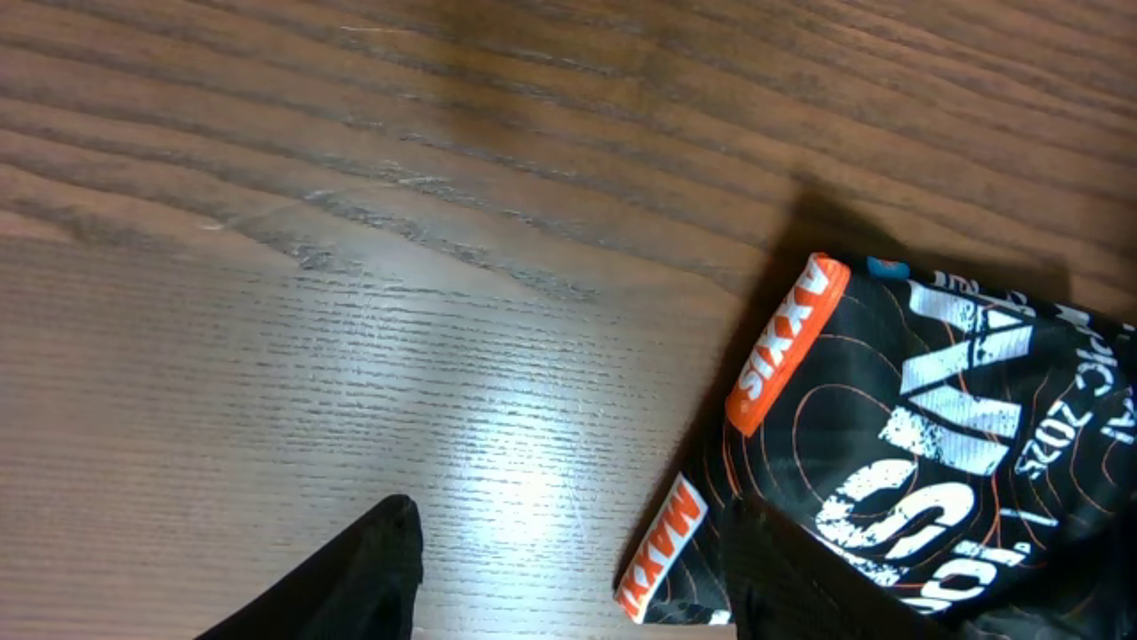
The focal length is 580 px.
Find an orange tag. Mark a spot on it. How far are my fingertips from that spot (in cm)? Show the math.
Where the fingertips would meet: pixel (568, 525), depth ≈ 9.5 cm
Orange tag: pixel (807, 308), depth ≈ 17.3 cm
Forward = object depth - fingertip depth = 17.3 - 9.5 = 7.8 cm
Right of the fingertips ≈ 7.1 cm
Down from the fingertips ≈ -3.8 cm
Straight-line distance = sqrt(forward^2 + right^2 + down^2) = sqrt(7.8^2 + 7.1^2 + (-3.8)^2) = 11.2 cm
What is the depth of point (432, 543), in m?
0.22
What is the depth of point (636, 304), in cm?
19.5
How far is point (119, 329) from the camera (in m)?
0.17
